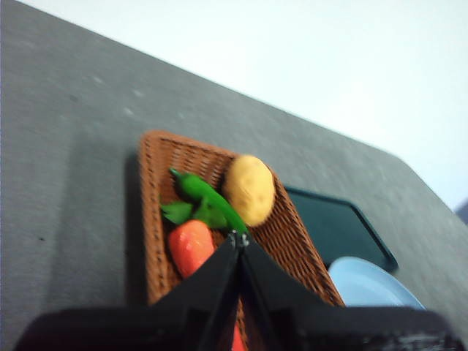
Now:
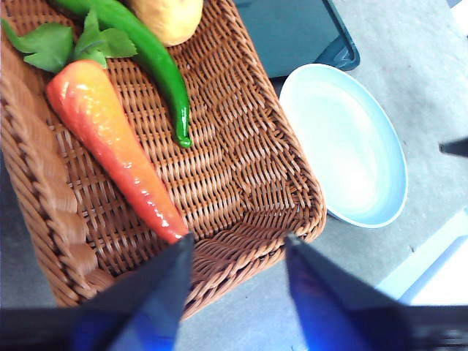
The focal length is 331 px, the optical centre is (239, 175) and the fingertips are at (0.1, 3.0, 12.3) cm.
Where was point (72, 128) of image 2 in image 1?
[179, 262]
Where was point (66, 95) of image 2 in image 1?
[182, 237]
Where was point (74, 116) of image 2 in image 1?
[184, 251]
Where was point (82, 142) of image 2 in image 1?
[182, 273]
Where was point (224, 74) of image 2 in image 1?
[284, 249]
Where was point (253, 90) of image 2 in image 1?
[306, 260]
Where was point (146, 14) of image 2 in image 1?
[236, 203]
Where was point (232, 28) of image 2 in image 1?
[292, 219]
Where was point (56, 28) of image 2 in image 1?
[183, 203]
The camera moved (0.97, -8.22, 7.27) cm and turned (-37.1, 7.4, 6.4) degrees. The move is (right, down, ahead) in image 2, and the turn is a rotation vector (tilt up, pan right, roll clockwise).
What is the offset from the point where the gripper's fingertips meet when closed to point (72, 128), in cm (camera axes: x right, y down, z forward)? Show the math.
In image 1: (179, 262)
Lens distortion: small
Without the rotation = (179, 262) rotated by (37.1, -7.4, -6.4) degrees = (127, 48)
Disparity in y = 48 - 128 = -80 px
Pixels from centre = 48 - 175 = -127 px
Depth = (focal length * move down - pixels from centre * move ahead) / disparity = (331 * (-8.22) - (-127) * 7.27) / (-80) = (-2720.82 - (-923.29)) / (-80) = -1797.53 / (-80) = 22.5 cm
Right of the camera: about -11.2 cm
Down from the camera: about -3.2 cm
Offset = (right, down, depth) - fingertips = (-11.2, -3.2, 22.5) - (0.1, 3.0, 12.3) = (-11.3, -6.2, 10.2) cm
Between the fingers? no
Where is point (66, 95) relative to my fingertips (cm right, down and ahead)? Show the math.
In image 1: (182, 237)
Lens distortion: small
Without the rotation = (182, 237) rotated by (37.1, -7.4, -6.4) degrees = (123, 19)
Disparity in y = 19 - 95 = -76 px
Pixels from centre = 19 - 175 = -156 px
Depth = (focal length * move down - pixels from centre * move ahead) / disparity = (331 * (-8.22) - (-156) * 7.27) / (-76) = (-2720.82 - (-1134.12)) / (-76) = -1586.7 / (-76) = 20.9 cm
Right of the camera = (x - centre x) * depth / focal length = (66 - 239) * 20.9 / 331 = -10.9 cm
Down from the camera = (y - centre y) * depth / focal length = (95 - 175) * 20.9 / 331 = -5.1 cm
Offset = (right, down, depth) - fingertips = (-10.9, -5.1, 20.9) - (0.1, 3.0, 12.3) = (-11.0, -8.1, 8.6) cm
Between the fingers? no
